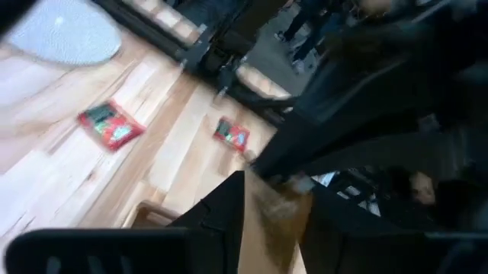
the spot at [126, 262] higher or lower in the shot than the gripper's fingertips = Lower.
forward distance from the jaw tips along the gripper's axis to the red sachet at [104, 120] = 269 mm.
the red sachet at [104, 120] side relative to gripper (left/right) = Left.
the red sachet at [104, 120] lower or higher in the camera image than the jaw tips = Higher.
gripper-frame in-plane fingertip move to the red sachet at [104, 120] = 230 mm left and 47 mm down.
